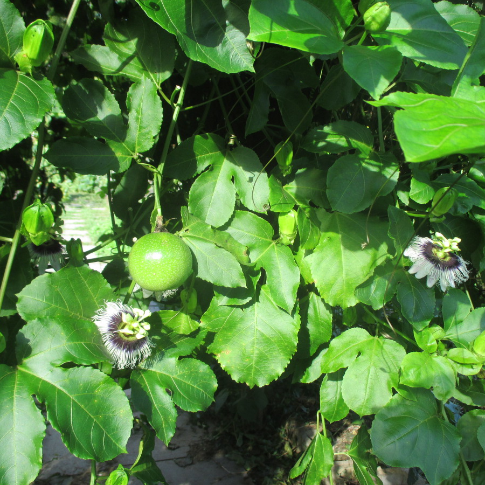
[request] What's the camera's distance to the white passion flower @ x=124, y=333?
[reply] 49.1 cm
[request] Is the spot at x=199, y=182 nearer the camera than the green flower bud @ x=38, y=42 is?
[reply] No
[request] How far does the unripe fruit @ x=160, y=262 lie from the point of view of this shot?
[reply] 46.7 cm
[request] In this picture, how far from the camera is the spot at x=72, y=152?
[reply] 51.2 cm
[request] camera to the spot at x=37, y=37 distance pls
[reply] 43.6 cm
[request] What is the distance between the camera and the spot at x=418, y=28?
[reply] 44.0 cm
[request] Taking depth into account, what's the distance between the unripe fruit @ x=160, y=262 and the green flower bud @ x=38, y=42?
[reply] 21.1 cm
